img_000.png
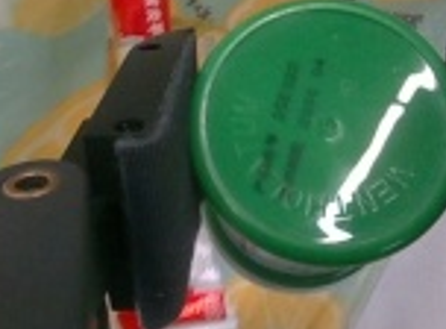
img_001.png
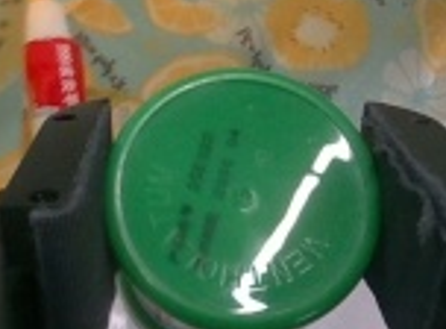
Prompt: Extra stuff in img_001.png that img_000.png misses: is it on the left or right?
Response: Right

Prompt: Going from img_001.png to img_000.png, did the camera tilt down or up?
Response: Down

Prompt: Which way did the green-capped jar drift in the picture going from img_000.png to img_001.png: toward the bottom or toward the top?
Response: Toward the bottom

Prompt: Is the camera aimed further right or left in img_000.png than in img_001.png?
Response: Left

